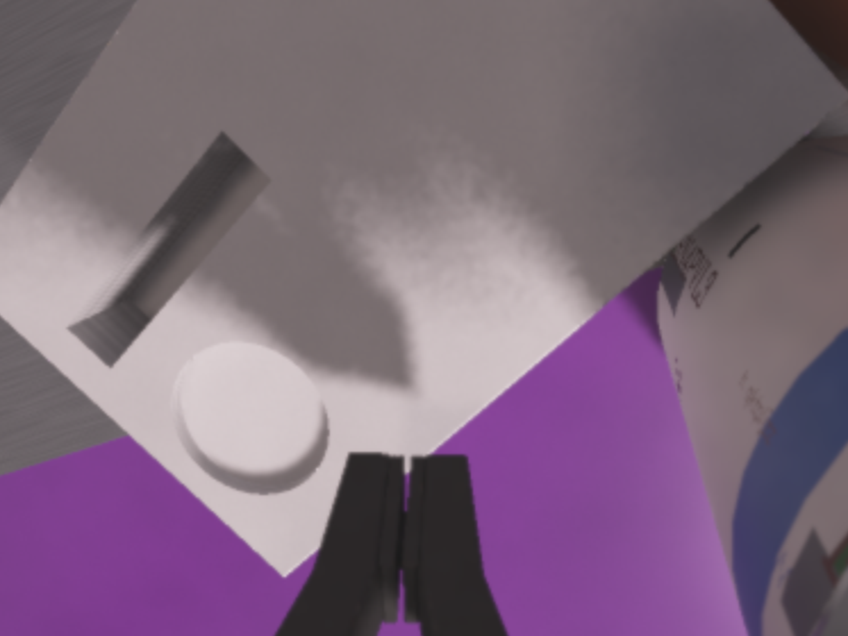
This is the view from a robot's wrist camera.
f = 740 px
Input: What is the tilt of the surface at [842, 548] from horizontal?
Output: Around 90°.
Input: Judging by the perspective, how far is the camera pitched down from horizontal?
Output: Around 69°.
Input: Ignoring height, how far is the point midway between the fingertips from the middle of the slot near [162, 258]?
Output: Around 0.058 m.
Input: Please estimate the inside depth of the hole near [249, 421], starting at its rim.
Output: Around 0.004 m.
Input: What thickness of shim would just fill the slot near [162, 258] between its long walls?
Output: Around 0.011 m.
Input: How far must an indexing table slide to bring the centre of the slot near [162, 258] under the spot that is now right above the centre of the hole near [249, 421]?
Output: Around 0.034 m.
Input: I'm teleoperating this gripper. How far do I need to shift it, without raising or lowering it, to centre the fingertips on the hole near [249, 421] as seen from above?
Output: Around 0.036 m.
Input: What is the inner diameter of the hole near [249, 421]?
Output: Around 0.032 m.
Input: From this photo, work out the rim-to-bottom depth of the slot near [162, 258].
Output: Around 0.021 m.
